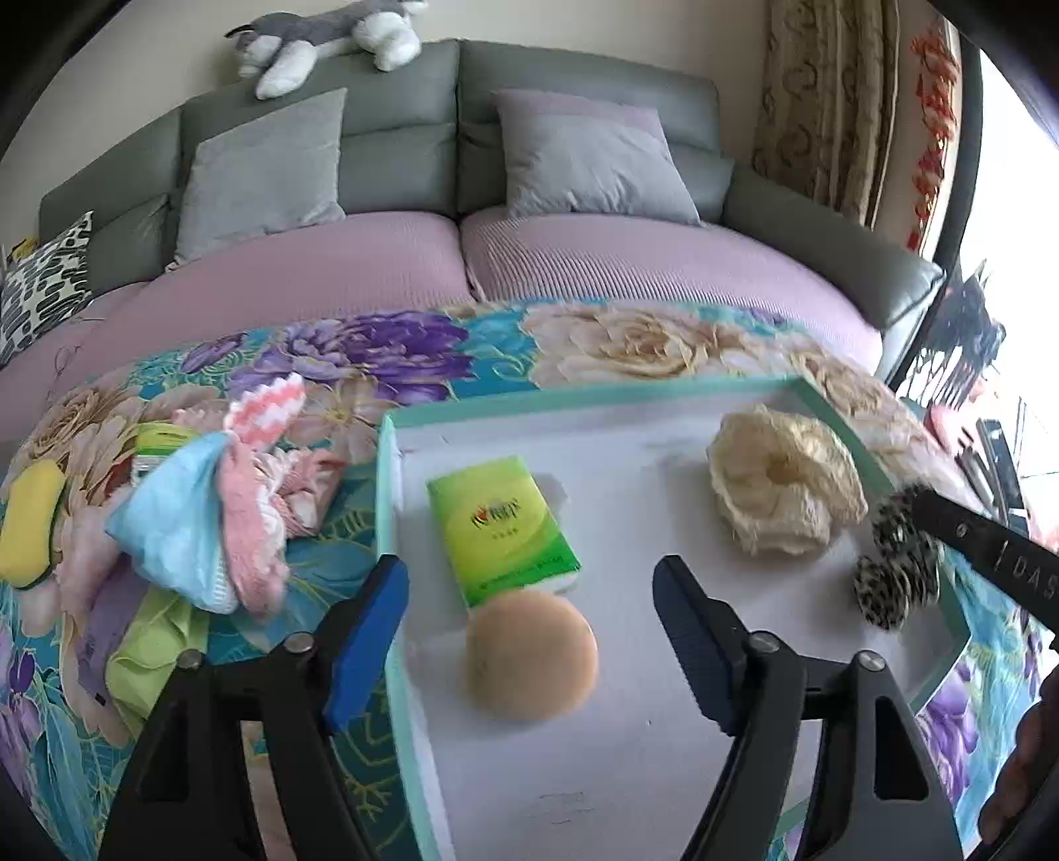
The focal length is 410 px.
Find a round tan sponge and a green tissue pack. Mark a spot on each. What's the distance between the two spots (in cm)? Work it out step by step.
Round tan sponge: pixel (529, 662), depth ≈ 11.9 cm
Green tissue pack: pixel (502, 522), depth ≈ 16.4 cm
Difference across the image ≈ 4.1 cm
Depth difference = 16.4 - 11.9 = 4.5 cm
Total distance = √(difference across the image² + depth difference²) = √(4.1² + 4.5²) = 6.1 cm
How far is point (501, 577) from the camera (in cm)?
14.7
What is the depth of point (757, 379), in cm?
24.8
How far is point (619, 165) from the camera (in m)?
0.634
